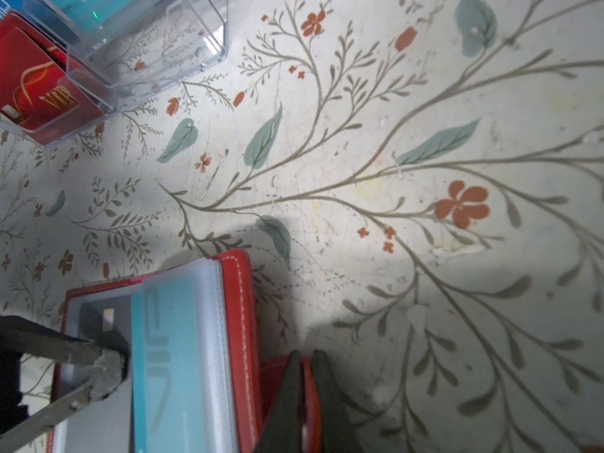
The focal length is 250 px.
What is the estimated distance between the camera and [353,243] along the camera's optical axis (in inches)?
3.92

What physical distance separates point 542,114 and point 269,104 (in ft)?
0.356

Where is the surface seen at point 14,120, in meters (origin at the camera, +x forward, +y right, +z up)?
(0.204, -0.225, 0.078)

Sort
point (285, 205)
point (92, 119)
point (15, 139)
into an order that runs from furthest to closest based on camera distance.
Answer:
1. point (15, 139)
2. point (92, 119)
3. point (285, 205)

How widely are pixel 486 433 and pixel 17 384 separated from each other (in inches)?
8.41

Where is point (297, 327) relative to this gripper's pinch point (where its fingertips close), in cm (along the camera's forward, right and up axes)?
(0.9, -0.4, 1.0)

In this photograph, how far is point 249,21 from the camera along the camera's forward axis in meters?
0.143

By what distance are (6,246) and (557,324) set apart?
36.5 cm

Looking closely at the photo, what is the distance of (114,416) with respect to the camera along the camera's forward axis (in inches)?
5.14

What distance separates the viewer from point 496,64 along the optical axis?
0.285 ft

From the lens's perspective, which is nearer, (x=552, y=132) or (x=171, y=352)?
(x=552, y=132)

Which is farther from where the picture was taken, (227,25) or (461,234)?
(227,25)

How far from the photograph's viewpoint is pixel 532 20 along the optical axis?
8.4cm

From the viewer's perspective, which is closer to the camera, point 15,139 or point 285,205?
point 285,205

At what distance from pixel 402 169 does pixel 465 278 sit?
0.042 metres

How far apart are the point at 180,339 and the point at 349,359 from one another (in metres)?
0.065

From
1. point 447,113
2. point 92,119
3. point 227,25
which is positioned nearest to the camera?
point 447,113

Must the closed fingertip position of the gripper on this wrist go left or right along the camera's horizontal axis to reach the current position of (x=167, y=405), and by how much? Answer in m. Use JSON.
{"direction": "left", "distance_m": 0.054}

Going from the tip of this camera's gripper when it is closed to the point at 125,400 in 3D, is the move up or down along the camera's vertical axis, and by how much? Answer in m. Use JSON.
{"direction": "down", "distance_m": 0.032}

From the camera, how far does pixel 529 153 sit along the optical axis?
79 millimetres

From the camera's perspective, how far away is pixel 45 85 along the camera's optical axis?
0.578ft

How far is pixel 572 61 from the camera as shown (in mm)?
78

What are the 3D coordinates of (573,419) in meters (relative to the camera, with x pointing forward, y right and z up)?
(0.067, 0.073, -0.048)

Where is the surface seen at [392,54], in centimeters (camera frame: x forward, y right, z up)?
(10.4, 3.8, 6.7)

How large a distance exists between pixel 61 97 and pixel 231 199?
0.527ft

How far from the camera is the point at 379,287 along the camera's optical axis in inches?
3.67

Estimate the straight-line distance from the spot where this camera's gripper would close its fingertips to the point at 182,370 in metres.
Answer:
0.047
